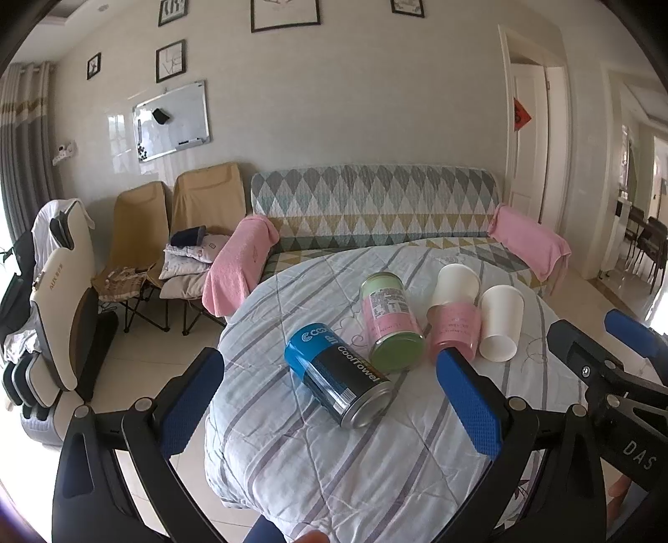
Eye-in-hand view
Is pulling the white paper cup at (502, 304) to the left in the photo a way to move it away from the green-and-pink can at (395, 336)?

No.

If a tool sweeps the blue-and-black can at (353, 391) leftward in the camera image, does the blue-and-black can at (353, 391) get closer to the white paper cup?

No.

